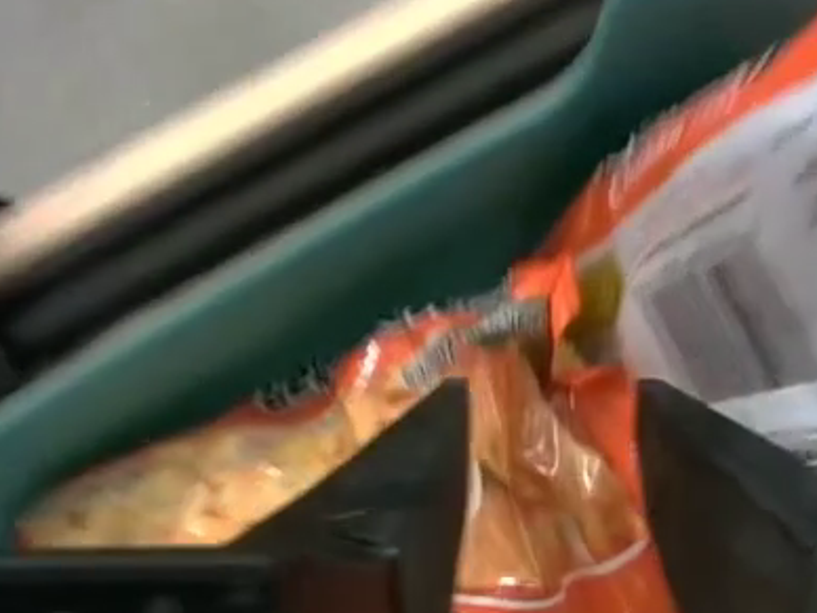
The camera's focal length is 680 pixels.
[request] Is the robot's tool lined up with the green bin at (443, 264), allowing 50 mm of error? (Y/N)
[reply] Y.
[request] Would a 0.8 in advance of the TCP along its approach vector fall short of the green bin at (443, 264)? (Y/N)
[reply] Y.
